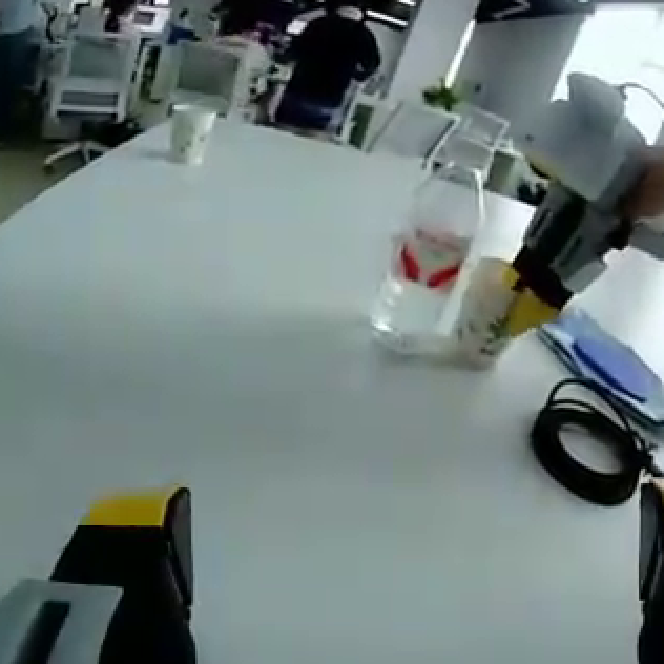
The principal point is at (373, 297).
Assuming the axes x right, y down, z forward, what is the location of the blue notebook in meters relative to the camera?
(0.209, 0.050, 0.472)
